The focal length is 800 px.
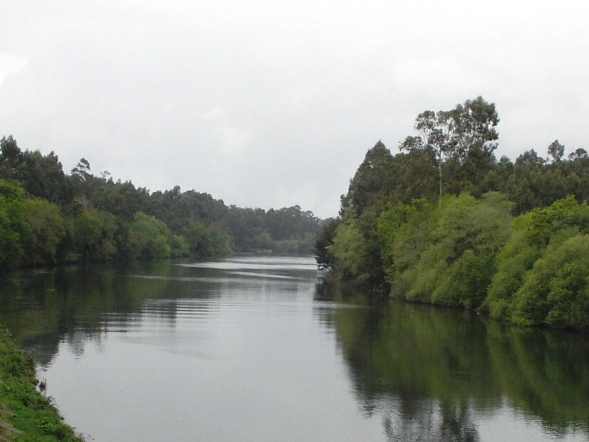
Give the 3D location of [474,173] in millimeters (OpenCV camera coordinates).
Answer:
(17019, -4420, 74529)

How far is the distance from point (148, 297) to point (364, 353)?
28905 millimetres

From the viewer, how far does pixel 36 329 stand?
3827 centimetres

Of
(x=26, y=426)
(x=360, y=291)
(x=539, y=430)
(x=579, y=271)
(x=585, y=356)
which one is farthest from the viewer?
(x=360, y=291)

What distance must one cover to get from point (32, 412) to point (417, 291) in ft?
145

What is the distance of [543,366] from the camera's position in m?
32.6

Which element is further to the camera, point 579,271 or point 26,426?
point 579,271

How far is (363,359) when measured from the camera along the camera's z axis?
33468mm

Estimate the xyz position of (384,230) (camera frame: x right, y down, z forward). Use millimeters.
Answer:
(8538, 931, 75017)

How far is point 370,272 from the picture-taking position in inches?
3105

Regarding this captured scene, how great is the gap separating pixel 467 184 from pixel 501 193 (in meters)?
9.15

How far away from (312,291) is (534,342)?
36933 mm

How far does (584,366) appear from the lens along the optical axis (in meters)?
32.9

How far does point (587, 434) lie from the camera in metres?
21.7

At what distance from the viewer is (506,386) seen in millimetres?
27956

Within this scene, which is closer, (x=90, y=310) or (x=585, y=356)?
(x=585, y=356)

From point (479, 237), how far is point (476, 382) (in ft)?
97.4

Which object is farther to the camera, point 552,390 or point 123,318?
point 123,318

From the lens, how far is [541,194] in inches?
2975

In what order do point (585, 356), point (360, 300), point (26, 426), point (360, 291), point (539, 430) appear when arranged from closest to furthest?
point (26, 426) → point (539, 430) → point (585, 356) → point (360, 300) → point (360, 291)

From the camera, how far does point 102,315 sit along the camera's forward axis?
4623 cm

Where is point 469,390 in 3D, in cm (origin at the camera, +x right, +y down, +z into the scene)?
(600, 580, 2710)

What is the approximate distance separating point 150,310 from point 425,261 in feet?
74.2
